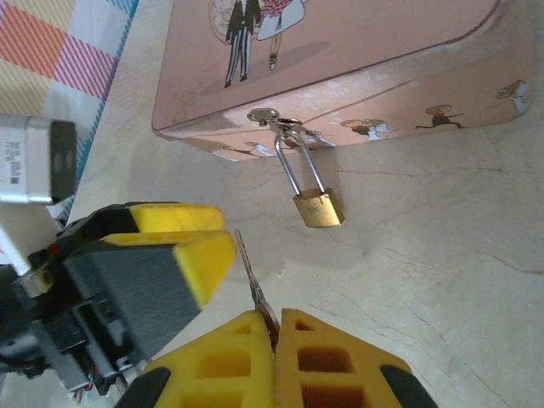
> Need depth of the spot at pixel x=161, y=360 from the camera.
6.7 cm.
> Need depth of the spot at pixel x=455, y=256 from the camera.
18.3 cm.
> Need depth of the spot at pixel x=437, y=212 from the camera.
19.4 cm.
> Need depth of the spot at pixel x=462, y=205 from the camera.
18.5 cm.
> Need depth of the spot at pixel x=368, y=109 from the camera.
17.9 cm.
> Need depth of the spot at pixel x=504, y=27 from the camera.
11.1 cm.
